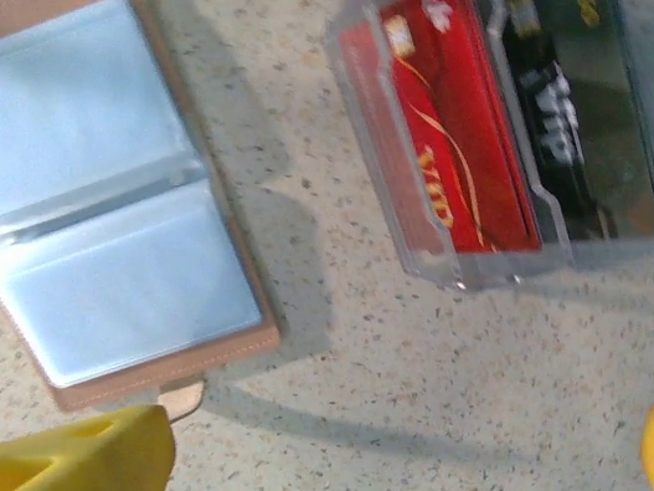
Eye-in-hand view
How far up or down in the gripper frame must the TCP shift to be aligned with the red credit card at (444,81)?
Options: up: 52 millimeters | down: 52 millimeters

up: 52 millimeters

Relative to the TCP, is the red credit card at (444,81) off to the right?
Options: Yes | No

Yes

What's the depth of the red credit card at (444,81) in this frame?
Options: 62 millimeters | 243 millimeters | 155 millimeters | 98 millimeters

155 millimeters

